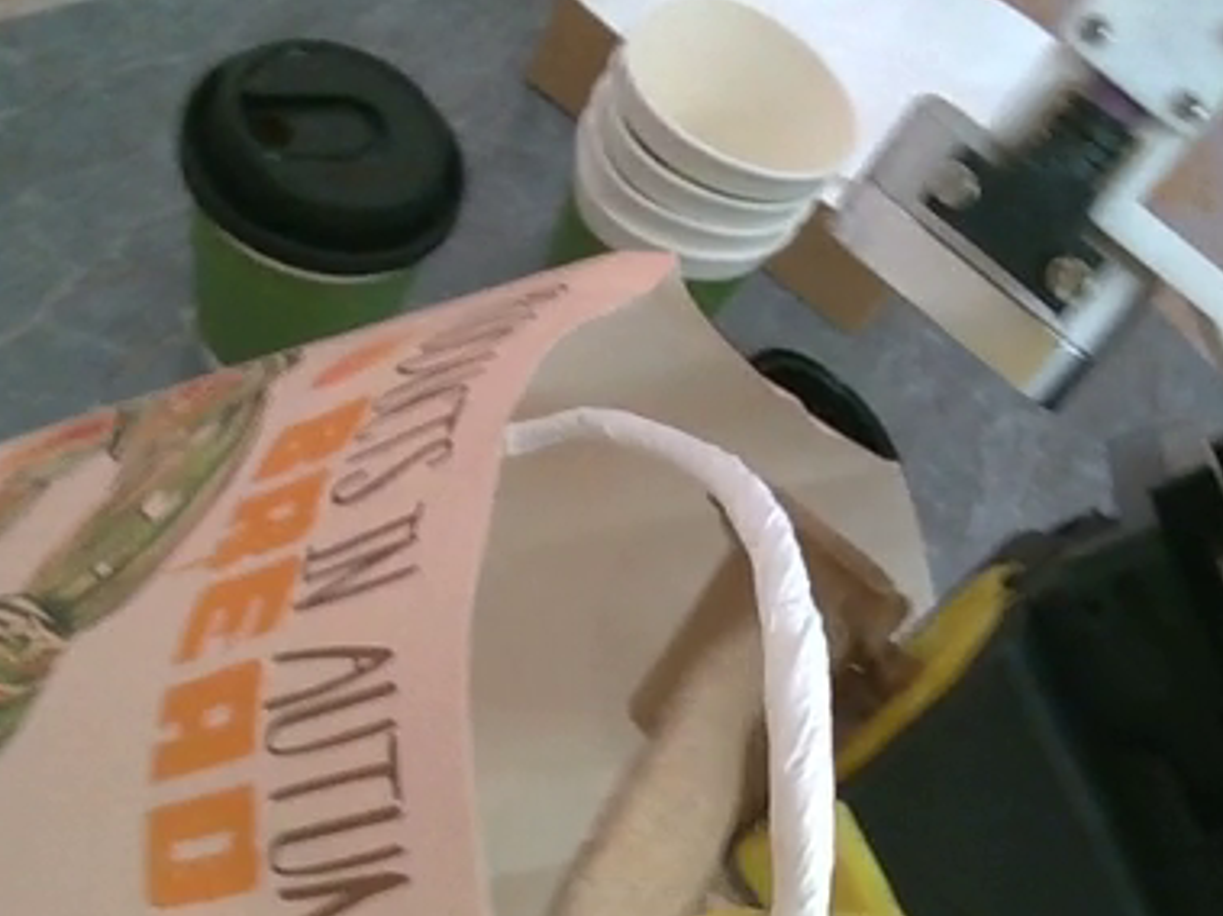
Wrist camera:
The camera's distance to the round black lid at (321, 156) comes out to 39.2 cm.
The round black lid at (321, 156) has a width of 8.5 cm.
